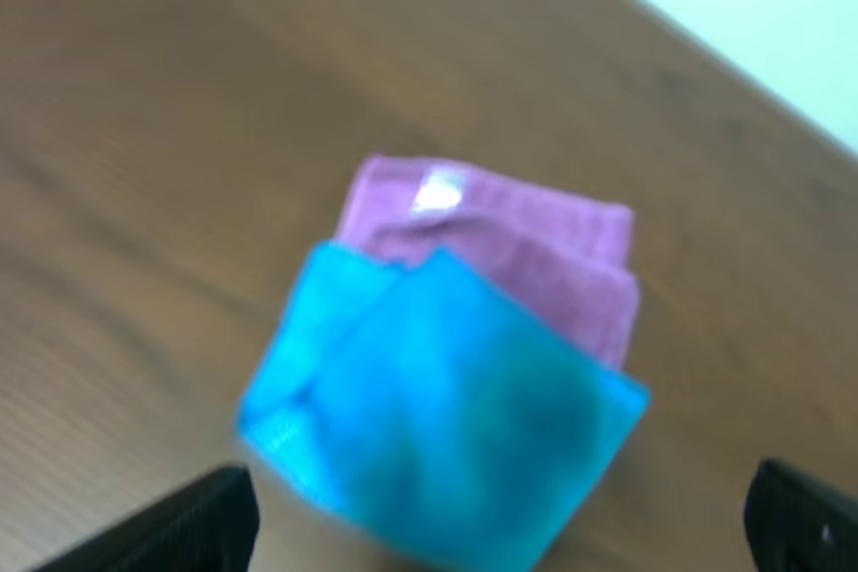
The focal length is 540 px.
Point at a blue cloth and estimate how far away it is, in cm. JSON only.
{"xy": [445, 424], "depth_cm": 24.5}
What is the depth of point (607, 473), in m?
0.339
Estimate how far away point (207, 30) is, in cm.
38.3
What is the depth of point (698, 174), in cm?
49.0
